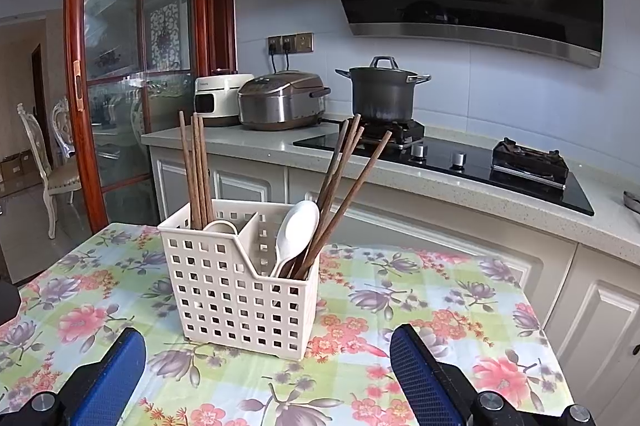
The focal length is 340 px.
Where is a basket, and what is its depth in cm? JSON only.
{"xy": [228, 304], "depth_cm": 33.6}
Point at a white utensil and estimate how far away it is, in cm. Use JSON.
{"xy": [295, 232], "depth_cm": 31.9}
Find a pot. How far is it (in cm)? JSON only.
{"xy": [382, 92], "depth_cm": 84.9}
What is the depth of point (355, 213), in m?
0.814
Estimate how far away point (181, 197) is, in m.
1.332
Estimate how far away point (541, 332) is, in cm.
34.5
